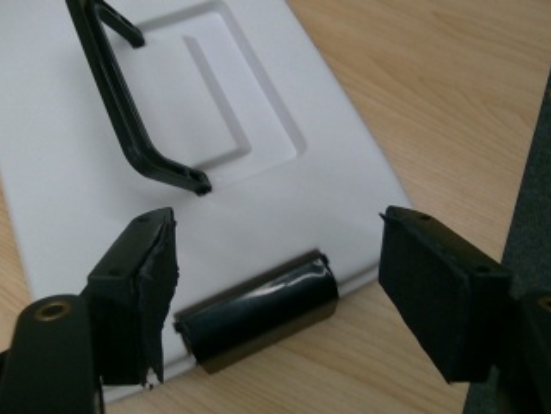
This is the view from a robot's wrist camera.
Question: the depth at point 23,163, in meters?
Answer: 0.170 m

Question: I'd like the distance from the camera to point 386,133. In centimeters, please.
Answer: 22.1 cm

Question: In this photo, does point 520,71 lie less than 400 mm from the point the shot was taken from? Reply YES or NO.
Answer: YES

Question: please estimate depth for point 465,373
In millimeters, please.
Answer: 74 mm

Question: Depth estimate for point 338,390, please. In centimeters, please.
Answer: 17.3 cm

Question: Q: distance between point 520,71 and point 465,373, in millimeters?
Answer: 236 mm

